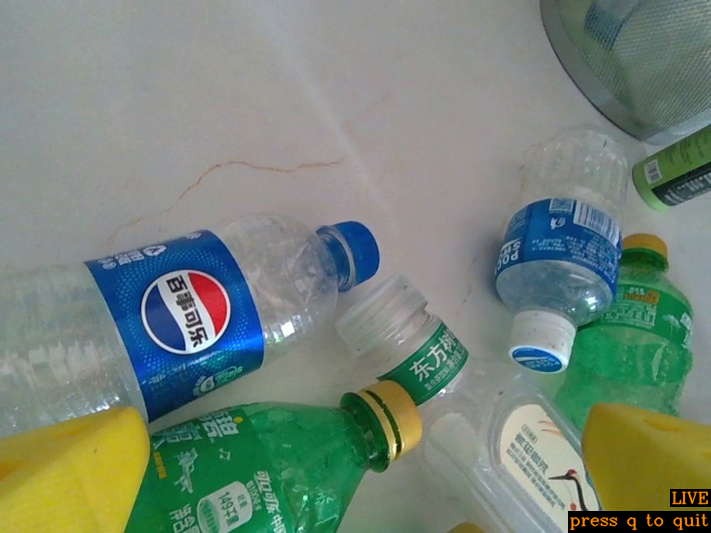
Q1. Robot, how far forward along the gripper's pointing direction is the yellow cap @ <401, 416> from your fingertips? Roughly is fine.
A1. roughly 6 cm

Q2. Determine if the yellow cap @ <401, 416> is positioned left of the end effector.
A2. no

